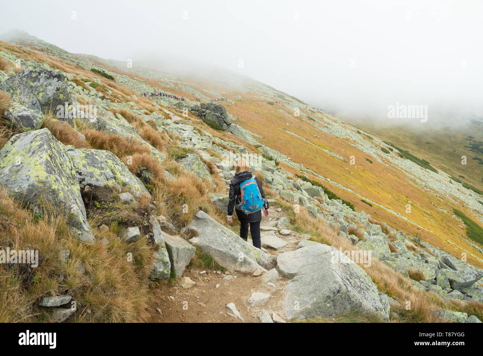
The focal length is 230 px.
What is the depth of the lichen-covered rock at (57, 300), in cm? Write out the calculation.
Endpoints: (39, 303), (71, 299)
Real span ≈ 36.7 cm
Span in pixels = √((71 - 39)² + (303 - 299)²) = 32 px
Distance = focal length × real span / span in pixels = 230 × 36.7 / 32 = 263.8 cm
